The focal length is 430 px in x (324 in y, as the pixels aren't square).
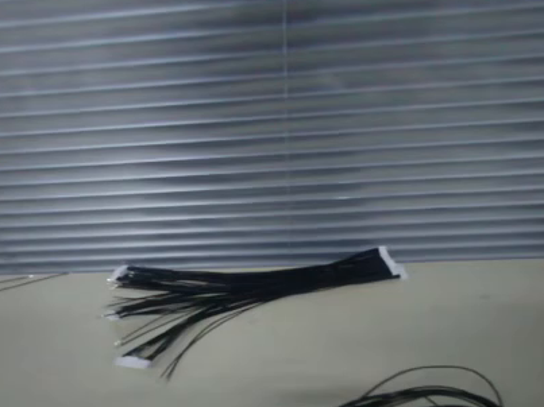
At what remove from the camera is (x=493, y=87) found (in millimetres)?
464

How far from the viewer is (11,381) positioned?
28.5 cm

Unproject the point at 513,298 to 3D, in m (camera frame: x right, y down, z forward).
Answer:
(0.232, 0.126, 0.422)

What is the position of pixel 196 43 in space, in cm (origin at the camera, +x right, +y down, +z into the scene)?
(-7.2, -17.9, 45.1)

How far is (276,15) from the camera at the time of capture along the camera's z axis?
442mm

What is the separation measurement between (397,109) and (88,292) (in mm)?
398

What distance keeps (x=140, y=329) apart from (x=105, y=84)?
31.4 cm

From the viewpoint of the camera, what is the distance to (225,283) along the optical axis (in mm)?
453

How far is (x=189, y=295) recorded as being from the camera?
1.407ft

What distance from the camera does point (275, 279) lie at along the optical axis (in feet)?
1.514

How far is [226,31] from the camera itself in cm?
44.6

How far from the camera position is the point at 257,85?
0.461m

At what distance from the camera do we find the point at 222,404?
26.5 cm

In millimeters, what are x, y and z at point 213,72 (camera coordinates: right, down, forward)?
(-58, -151, 455)
